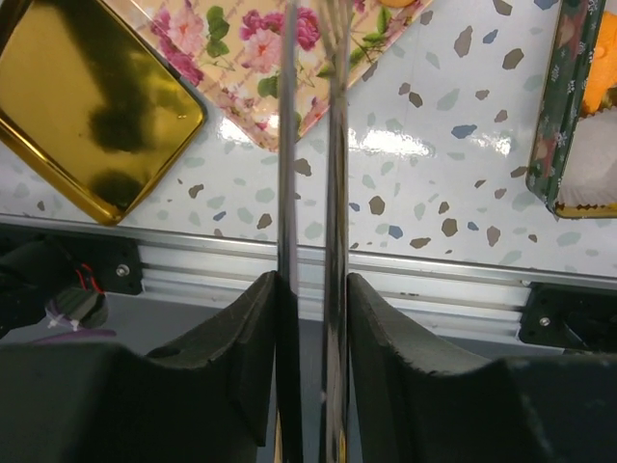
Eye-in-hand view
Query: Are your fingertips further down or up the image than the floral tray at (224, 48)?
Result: Down
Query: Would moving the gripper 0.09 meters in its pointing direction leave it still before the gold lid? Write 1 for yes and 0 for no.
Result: 1
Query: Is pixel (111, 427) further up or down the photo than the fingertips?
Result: Down
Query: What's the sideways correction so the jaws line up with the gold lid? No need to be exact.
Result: Left 0.20 meters
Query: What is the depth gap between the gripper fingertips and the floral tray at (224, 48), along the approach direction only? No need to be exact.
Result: 0.23 meters
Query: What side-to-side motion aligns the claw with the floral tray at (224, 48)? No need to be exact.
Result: Left 0.07 meters
